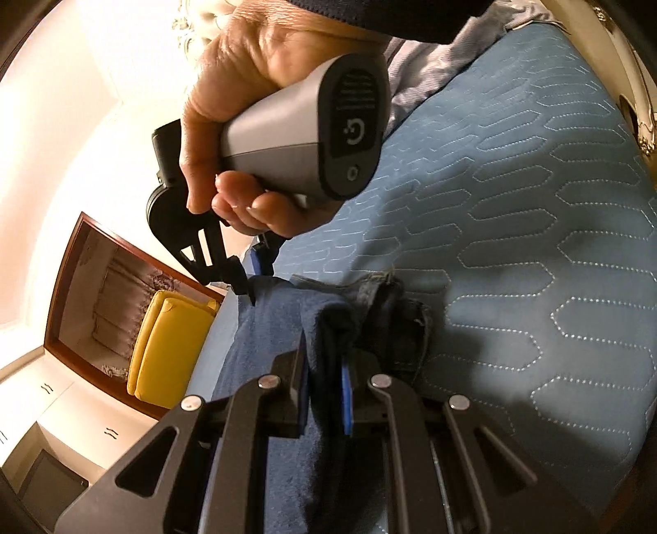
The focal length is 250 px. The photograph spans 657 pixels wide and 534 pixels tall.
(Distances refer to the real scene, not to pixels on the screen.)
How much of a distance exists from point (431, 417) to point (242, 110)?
0.13 metres

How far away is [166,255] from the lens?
2120 millimetres

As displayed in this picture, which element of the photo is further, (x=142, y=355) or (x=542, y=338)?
(x=142, y=355)

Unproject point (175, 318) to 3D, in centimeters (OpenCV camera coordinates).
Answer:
(-105.5, 33.2, 149.6)

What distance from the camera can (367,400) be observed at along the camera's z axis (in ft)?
0.24

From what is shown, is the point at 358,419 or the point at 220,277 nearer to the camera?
the point at 358,419

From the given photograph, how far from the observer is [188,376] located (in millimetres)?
1543

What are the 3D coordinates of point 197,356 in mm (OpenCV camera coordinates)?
(-950, 624, 1594)

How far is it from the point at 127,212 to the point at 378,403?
107.20 inches

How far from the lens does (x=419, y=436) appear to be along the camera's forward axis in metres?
0.05

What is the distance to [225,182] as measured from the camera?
9.6 cm

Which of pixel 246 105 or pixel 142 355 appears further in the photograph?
pixel 142 355

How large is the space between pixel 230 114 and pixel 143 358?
191.8cm

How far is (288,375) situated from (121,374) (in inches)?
161.51

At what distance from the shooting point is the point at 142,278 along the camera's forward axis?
9.486 feet

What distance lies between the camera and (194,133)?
0.09m

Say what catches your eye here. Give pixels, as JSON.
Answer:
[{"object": "jeans", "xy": [279, 328]}]

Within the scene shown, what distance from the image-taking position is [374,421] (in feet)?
0.21
